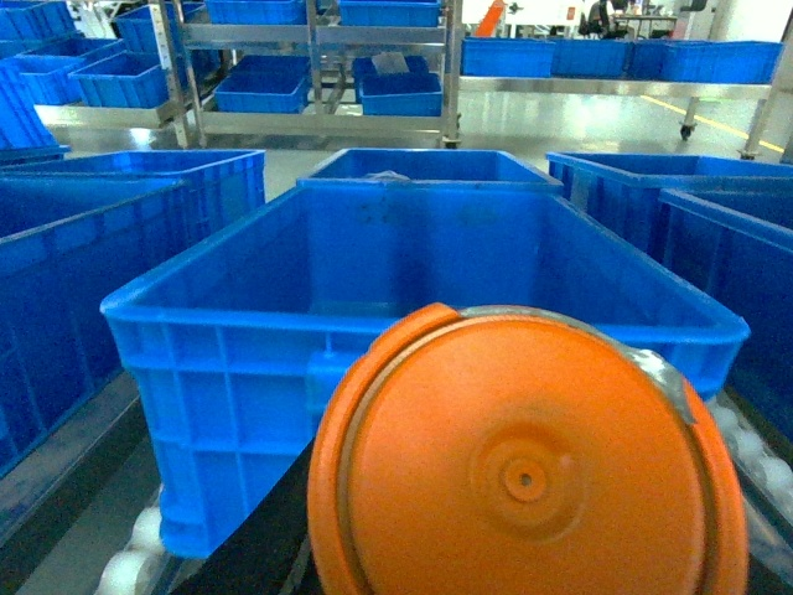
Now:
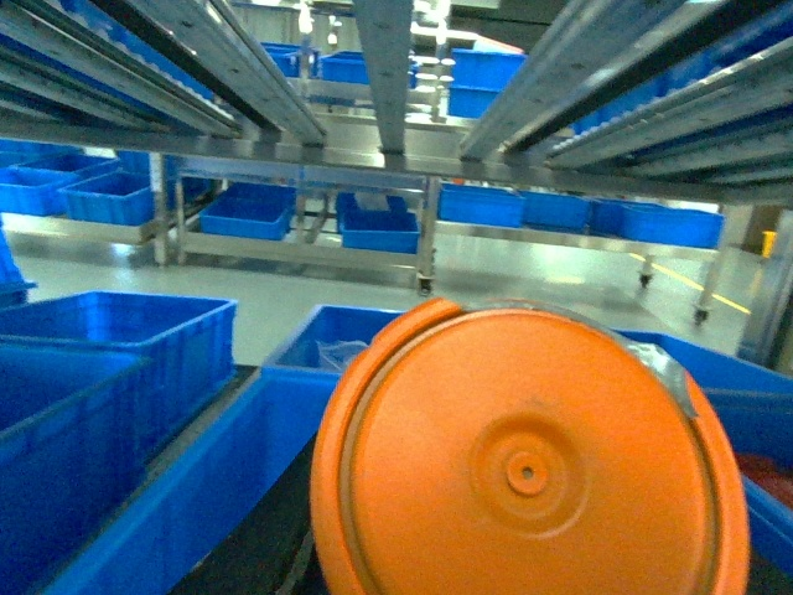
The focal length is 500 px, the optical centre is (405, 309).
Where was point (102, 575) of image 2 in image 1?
[184, 279]
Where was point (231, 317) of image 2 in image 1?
[260, 166]
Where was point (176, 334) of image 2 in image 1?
[211, 169]
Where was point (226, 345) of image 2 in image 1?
[259, 192]
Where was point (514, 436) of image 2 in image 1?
moved
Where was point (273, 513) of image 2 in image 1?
on the gripper
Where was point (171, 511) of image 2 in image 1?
[232, 258]
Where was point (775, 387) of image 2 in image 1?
out of view
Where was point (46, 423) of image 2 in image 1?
[109, 217]
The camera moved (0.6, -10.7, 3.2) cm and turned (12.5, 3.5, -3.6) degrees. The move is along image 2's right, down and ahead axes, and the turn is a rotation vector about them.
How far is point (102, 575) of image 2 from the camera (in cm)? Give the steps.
Same point in image 1: (184, 279)
Lens distortion: small
Corrected for the turn = (184, 279) rotated by (-12.5, -3.5, 3.6) degrees = (143, 374)
Disparity in y = 374 - 575 = -201 px
Pixels from centre = 374 - 309 = 65 px
Depth = (focal length × move down - pixels from centre × move ahead) / disparity = (500 × (-10.7) - 65 × 3.2) / (-201) = (-5350 - 208) / (-201) = -5558 / (-201) = 27.7 cm
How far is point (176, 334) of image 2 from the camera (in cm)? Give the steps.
Same point in image 1: (211, 169)
Lens distortion: small
Corrected for the turn = (211, 169) rotated by (-12.5, -3.5, 3.6) degrees = (189, 267)
Disparity in y = 267 - 334 = -67 px
Pixels from centre = 267 - 309 = -42 px
Depth = (focal length × move down - pixels from centre × move ahead) / disparity = (500 × (-10.7) - (-42) × 3.2) / (-67) = (-5350 - (-134.4)) / (-67) = -5215.6 / (-67) = 77.8 cm
